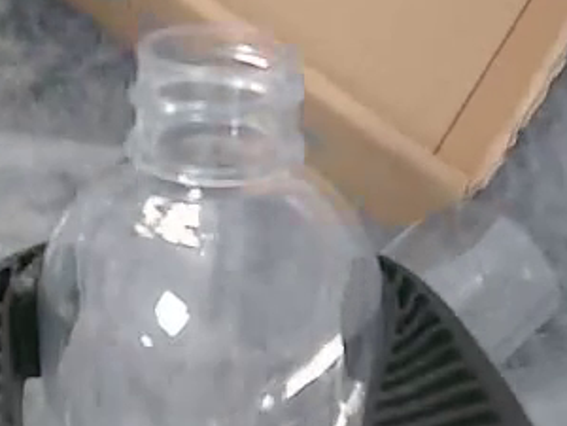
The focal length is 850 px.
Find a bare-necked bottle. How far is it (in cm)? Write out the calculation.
Location: (210, 290)
Edge pixels: (42, 307), (380, 307)
Size in pixels = 380 − 42 = 338 px
Physical size ≈ 4.8 cm
Distance = focal length × physical size / size in pixels = 850 × 4.8 / 338 = 12.1 cm
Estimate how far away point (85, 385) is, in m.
0.119
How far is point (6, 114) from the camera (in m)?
0.253
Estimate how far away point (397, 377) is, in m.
0.106
